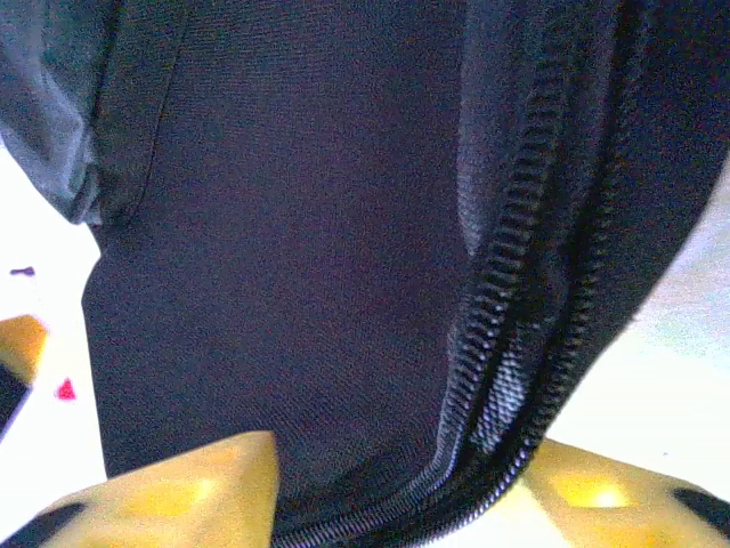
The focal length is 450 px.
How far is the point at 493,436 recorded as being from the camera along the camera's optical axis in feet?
0.250

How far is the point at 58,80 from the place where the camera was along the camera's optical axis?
170mm

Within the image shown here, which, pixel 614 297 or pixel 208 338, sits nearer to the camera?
pixel 614 297

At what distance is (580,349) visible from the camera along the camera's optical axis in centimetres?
6.8

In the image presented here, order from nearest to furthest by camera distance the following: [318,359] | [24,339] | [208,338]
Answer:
[318,359]
[208,338]
[24,339]

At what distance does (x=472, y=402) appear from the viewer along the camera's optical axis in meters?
0.074

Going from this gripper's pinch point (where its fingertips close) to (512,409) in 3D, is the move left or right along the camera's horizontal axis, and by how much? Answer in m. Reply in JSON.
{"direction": "right", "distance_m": 0.022}

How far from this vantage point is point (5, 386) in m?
0.191

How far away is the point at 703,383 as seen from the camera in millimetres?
101

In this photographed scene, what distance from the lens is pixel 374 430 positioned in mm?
110

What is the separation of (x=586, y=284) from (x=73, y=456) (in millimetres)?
686

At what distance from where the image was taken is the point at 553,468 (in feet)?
0.232

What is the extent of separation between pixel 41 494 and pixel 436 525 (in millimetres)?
646

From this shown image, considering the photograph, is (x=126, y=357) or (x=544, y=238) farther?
(x=126, y=357)

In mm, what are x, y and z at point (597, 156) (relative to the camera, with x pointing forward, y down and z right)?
(66, -18, 34)

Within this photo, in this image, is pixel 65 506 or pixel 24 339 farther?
pixel 24 339

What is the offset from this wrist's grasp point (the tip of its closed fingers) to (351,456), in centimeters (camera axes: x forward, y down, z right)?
(1.8, 0.9, -0.6)

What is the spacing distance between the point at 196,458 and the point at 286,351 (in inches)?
2.41

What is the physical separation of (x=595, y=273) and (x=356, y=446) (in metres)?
0.072

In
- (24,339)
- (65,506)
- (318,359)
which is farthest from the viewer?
(24,339)

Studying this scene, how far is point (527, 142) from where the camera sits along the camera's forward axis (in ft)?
0.211

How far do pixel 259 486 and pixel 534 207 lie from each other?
0.068 m

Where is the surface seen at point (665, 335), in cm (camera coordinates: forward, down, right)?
(10.4, 1.4, 7.0)

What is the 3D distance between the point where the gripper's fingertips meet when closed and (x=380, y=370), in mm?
26

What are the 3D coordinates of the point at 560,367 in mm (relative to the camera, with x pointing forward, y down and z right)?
(69, 14, 30)

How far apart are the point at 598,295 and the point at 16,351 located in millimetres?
237

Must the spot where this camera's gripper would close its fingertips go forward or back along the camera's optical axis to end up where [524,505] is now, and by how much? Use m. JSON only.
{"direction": "back", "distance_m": 0.025}
